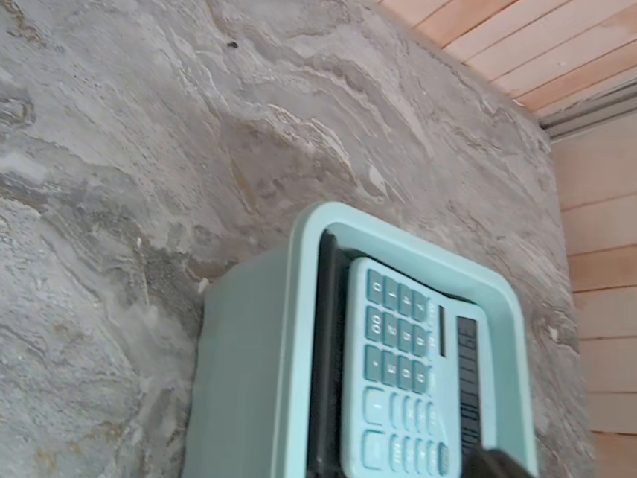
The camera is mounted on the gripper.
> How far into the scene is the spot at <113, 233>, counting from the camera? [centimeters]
34.0 cm or so.
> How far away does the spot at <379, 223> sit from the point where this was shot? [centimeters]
The depth is 31.5 cm.
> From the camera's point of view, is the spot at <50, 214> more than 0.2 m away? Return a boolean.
True
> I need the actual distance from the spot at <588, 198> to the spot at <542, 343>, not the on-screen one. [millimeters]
Estimated: 274 mm.
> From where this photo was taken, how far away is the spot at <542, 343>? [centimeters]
Depth: 71.2 cm.
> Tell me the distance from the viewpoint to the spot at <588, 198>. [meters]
Somewhere near 0.865 m.
